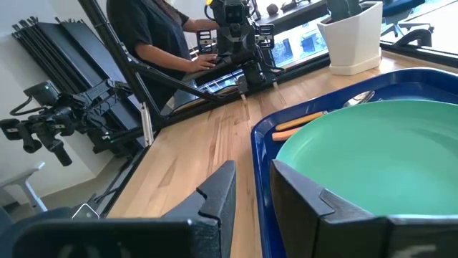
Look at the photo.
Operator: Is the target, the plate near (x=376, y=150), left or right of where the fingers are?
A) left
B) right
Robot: B)
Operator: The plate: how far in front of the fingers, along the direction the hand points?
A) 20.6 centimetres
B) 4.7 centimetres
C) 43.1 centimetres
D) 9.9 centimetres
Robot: A)
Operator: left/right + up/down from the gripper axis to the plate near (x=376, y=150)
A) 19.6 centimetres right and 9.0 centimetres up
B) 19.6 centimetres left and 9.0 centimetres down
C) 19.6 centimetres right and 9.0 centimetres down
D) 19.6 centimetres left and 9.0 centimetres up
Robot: C)
